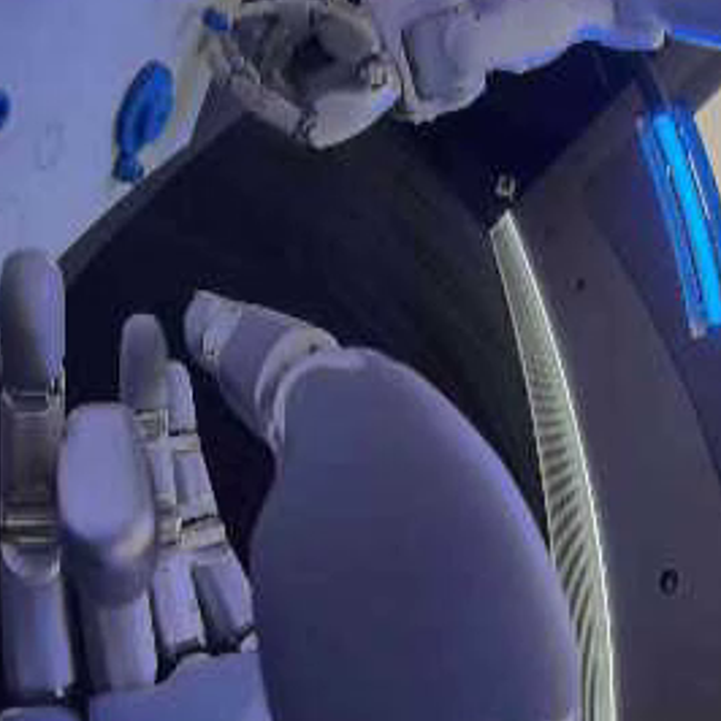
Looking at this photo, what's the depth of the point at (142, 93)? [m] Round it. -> Approximately 0.20 m.
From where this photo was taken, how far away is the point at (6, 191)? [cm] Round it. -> Approximately 12 cm.
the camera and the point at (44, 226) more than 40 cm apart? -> No.
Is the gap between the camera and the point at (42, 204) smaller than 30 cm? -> Yes.
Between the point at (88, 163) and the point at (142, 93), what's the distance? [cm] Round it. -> Approximately 5 cm.
